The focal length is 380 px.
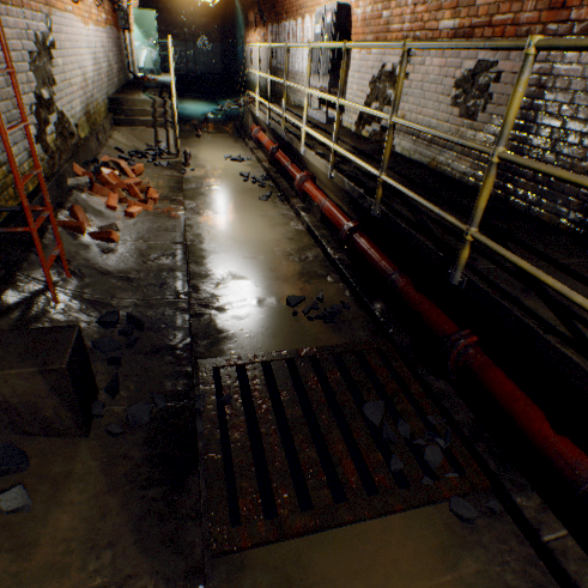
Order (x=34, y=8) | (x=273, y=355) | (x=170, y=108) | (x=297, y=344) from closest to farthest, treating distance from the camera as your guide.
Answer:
1. (x=273, y=355)
2. (x=297, y=344)
3. (x=34, y=8)
4. (x=170, y=108)

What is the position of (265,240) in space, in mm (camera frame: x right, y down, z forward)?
(-380, -710, 5086)

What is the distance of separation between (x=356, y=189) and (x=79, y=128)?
4.68 m

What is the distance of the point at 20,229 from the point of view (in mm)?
2660

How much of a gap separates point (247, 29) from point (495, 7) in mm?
15684

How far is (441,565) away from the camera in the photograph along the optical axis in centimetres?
188

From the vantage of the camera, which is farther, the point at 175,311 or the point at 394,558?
the point at 175,311

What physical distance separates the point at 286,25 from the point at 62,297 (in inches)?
422

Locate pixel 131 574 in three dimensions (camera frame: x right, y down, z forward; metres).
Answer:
(-0.70, 1.21, 1.64)

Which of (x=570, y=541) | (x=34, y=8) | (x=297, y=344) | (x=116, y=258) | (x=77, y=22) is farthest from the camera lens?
(x=77, y=22)

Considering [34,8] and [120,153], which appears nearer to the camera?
[34,8]

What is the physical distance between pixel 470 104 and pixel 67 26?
5.77 metres

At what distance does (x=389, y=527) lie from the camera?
202cm

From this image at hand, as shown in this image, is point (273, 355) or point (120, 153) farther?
point (120, 153)

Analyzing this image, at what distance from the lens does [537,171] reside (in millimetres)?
1853

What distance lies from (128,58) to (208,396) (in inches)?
523

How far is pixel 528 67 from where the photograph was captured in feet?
6.15

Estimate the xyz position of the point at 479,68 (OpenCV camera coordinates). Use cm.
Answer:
(189, -229, 392)

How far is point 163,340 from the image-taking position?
2.99m

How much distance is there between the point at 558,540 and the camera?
1892 millimetres

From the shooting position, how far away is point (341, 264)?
4.36m

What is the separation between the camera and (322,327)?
3.51m

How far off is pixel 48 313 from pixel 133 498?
5.44ft
